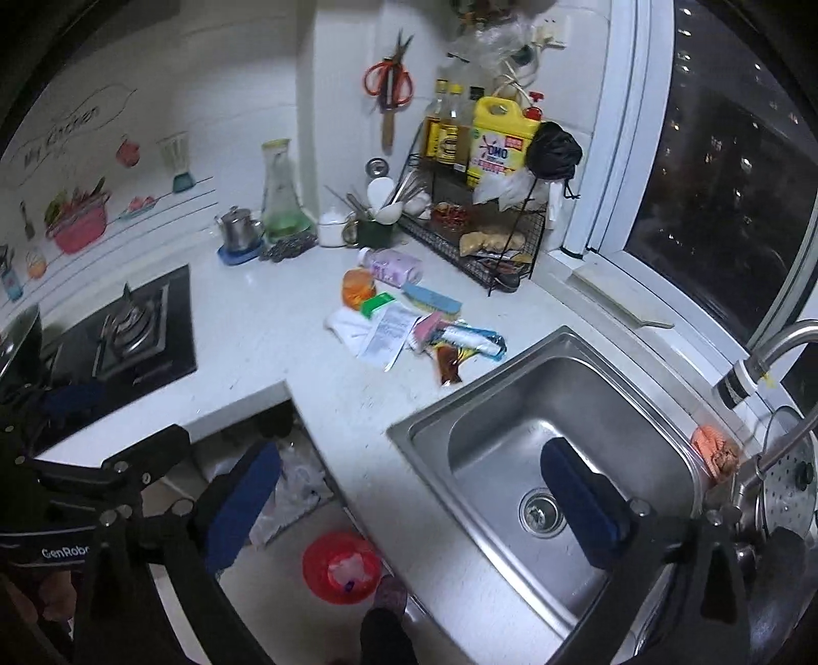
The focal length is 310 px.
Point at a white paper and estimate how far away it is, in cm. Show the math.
Position in the image: (393, 322)
Opposite edges: (371, 325), (403, 344)
Size in pixels = √((403 - 371)² + (344 - 325)²) = 37 px
Actual size ≈ 5.9 cm
Depth = focal length · actual size / size in pixels = 310 · 5.9 / 37 = 49.4 cm
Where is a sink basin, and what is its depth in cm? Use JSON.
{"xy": [475, 444], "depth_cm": 47.7}
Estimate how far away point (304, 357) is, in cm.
44.9
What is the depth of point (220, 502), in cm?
6.7
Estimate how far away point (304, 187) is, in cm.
68.8
